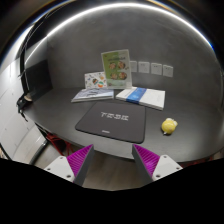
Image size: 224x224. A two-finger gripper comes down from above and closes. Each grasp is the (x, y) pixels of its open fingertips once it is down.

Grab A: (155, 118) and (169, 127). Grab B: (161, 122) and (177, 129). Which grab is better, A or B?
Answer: B

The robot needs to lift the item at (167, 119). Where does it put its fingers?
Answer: [[161, 122], [176, 131]]

